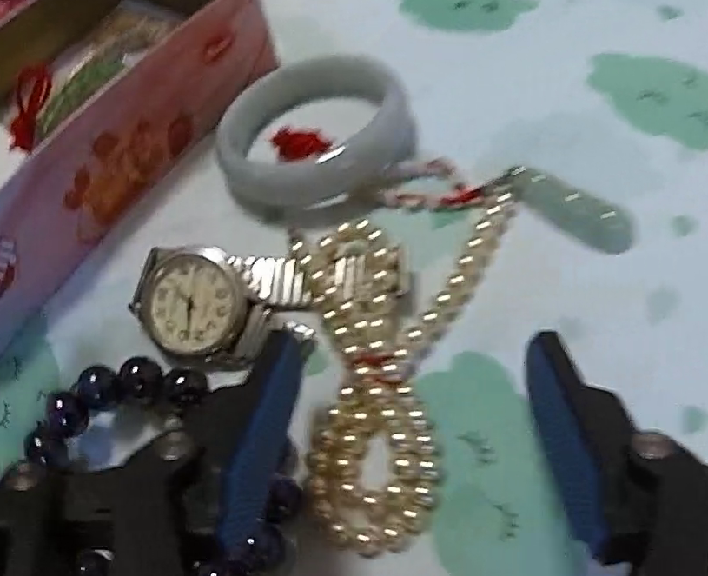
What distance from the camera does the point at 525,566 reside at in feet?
0.359

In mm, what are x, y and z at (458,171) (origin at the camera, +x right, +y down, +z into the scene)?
(35, -39, 173)

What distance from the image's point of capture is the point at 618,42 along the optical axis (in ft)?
0.609

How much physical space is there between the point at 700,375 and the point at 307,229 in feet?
0.422

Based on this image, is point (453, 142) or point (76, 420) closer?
point (76, 420)

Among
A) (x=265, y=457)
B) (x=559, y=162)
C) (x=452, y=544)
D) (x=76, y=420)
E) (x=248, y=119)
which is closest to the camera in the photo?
(x=265, y=457)

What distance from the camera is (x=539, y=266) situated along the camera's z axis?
14.9cm

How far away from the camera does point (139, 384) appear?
14.2 cm

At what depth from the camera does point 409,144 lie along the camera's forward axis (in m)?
0.184

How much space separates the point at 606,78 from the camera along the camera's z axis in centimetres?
17.8

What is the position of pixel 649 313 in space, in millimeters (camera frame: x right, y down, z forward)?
(82, 9, 133)

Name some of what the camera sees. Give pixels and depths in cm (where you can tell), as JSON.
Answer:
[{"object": "dark purple bead bracelet", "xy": [119, 387]}, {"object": "open tin box", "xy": [90, 170], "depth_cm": 17.4}, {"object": "wristwatch", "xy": [191, 303], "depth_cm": 15.9}, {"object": "pearl necklace", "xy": [376, 396]}, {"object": "pale jade bangle", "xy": [316, 138]}, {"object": "jade pendant", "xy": [582, 211], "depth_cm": 15.4}]

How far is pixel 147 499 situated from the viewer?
0.234ft

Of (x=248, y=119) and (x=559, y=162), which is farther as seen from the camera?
(x=248, y=119)

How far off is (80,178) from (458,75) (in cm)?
15.1

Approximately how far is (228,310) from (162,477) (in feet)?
0.277

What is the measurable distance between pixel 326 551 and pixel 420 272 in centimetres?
8.4

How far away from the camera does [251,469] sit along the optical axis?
8.6cm
